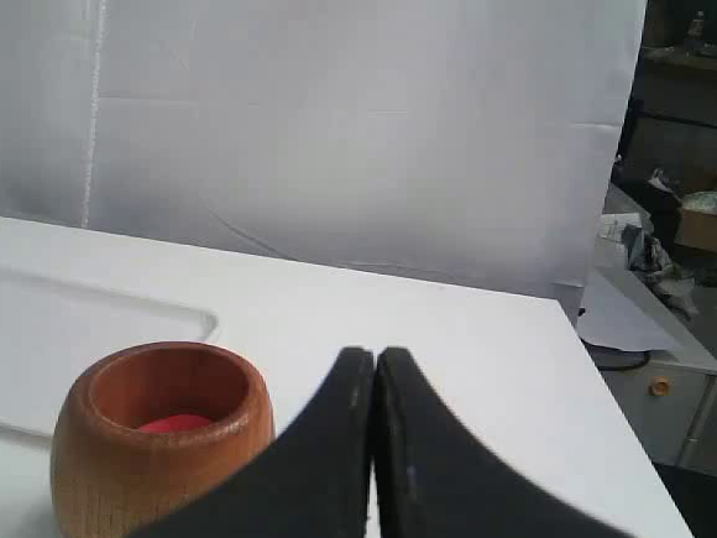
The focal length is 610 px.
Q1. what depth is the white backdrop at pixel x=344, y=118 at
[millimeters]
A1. 747 mm

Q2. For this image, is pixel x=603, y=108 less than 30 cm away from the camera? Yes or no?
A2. No

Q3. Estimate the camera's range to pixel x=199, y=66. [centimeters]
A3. 73.7 cm

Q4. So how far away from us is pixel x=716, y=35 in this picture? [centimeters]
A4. 290.5 cm

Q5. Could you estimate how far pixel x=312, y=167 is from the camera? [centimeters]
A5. 77.4 cm

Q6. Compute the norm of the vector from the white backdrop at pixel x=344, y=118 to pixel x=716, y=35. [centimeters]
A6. 292.4 cm

